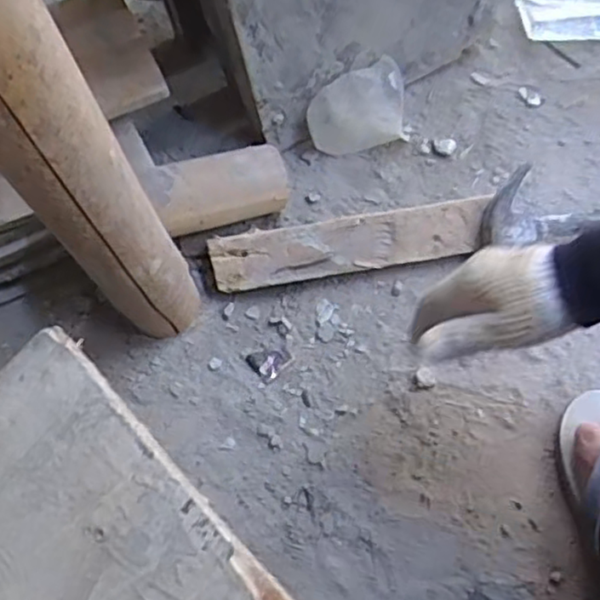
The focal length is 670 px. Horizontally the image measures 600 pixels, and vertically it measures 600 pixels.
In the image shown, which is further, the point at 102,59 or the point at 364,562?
the point at 102,59

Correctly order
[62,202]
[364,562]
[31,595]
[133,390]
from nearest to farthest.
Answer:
[31,595] → [62,202] → [364,562] → [133,390]

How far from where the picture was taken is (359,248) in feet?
2.195

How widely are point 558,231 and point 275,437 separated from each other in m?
0.337

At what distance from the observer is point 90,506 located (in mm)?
385

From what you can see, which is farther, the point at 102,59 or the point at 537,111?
the point at 537,111

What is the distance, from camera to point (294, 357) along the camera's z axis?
0.658 metres

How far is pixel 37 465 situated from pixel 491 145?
1.887ft

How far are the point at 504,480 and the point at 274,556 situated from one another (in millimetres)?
214

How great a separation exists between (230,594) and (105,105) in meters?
0.483

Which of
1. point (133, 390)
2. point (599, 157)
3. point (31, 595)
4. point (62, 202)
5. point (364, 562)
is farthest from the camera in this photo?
point (599, 157)

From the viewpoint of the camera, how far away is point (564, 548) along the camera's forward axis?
1.906ft

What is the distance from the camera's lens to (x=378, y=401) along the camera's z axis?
2.093 feet

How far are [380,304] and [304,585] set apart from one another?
0.270 meters

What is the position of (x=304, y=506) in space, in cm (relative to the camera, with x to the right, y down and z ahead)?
(0.4, 18.4, 60.2)

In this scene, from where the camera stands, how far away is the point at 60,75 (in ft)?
1.172

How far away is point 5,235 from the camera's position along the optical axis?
0.651 m

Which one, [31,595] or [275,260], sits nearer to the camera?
[31,595]

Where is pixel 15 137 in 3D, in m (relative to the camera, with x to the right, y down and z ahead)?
(-0.155, -0.089, 0.363)

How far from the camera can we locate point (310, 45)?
0.667m

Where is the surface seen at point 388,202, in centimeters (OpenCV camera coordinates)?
(9.5, -10.5, 72.6)

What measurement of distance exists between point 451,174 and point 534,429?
286mm

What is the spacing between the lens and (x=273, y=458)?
2.036 feet
